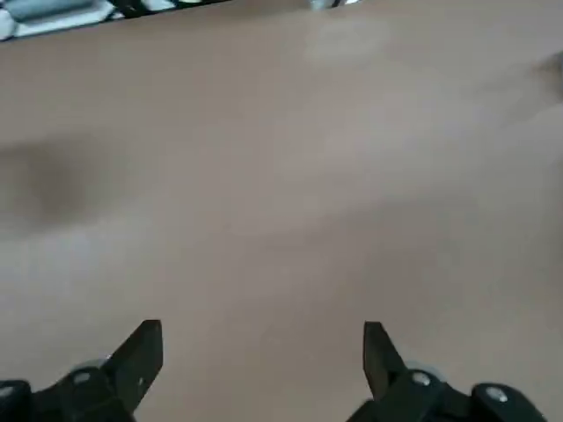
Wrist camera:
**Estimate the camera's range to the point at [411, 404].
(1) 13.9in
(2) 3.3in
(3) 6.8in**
2

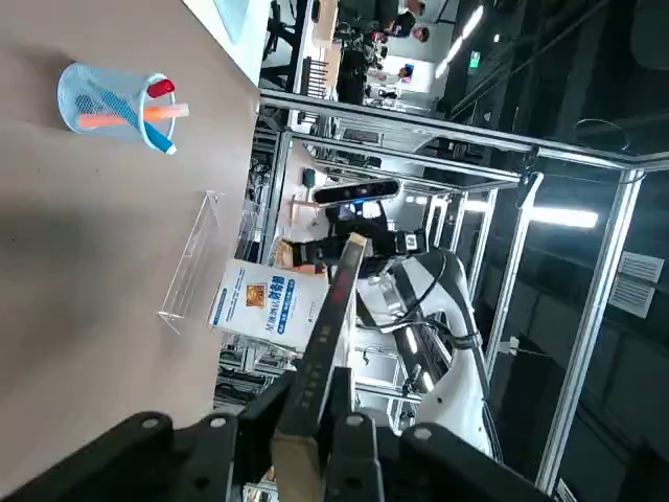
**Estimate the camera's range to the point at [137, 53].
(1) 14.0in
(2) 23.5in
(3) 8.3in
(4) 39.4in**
2

